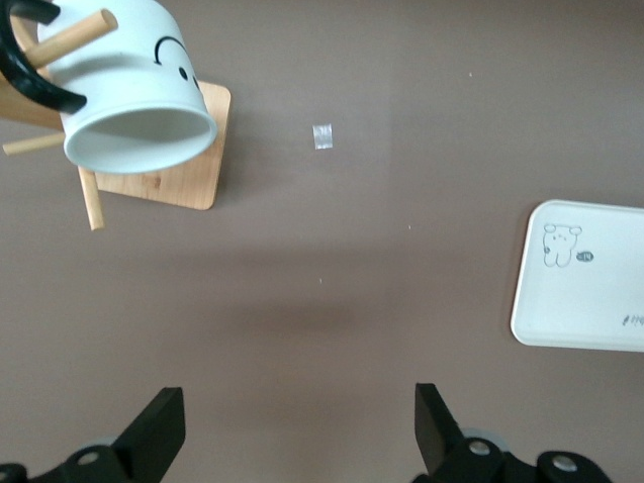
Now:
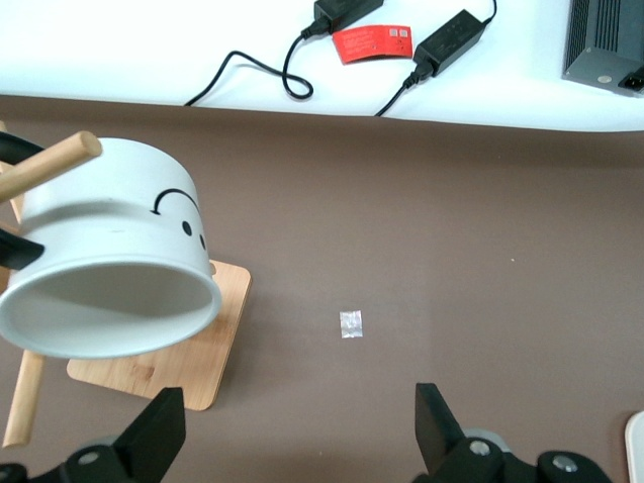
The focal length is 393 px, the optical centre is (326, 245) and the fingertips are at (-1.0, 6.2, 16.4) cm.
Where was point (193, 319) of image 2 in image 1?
[194, 143]
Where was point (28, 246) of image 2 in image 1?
[74, 97]
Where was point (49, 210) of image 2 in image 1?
[76, 64]
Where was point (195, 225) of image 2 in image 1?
[188, 69]
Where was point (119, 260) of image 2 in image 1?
[143, 107]
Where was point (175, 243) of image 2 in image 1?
[177, 88]
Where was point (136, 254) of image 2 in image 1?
[153, 101]
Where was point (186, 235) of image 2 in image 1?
[184, 80]
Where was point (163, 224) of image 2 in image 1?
[166, 72]
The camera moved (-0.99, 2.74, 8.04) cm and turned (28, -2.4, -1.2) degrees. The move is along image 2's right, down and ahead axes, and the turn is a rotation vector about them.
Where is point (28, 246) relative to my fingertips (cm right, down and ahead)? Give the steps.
Match in image 1: (74, 97)
Lens distortion: small
Without the rotation = (74, 97) rotated by (-28, 2.4, 1.2) degrees = (111, 292)
Parallax in x = 111 - 28 = 83 px
Pixels from centre = 111 - 326 = -215 px
Depth = (focal length * move right - pixels from centre * move ahead) / parallax = (393 * (-0.99) - (-215) * 8.04) / 83 = (-389.07 - (-1728.6)) / 83 = 1339.53 / 83 = 16.1 cm
Right of the camera ≈ -12.4 cm
Down from the camera ≈ 0.0 cm
From the fingertips = (right, down, depth) - fingertips = (-12.4, 0.0, 16.1) - (-1.0, 6.2, 16.4) = (-11.4, -6.2, -0.3) cm
Between the fingers? no
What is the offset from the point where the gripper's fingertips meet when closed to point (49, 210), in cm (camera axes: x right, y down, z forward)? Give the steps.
Match in image 1: (76, 64)
Lens distortion: small
Without the rotation = (76, 64) rotated by (-28, 2.4, 1.2) degrees = (121, 265)
Parallax in x = 121 - 49 = 72 px
Pixels from centre = 121 - 326 = -205 px
Depth = (focal length * move right - pixels from centre * move ahead) / parallax = (393 * (-0.99) - (-205) * 8.04) / 72 = (-389.07 - (-1648.2)) / 72 = 1259.13 / 72 = 17.5 cm
Right of the camera ≈ -12.5 cm
Down from the camera ≈ -1.6 cm
From the fingertips = (right, down, depth) - fingertips = (-12.5, -1.6, 17.5) - (-1.0, 6.2, 16.4) = (-11.5, -7.8, 1.1) cm
Between the fingers? no
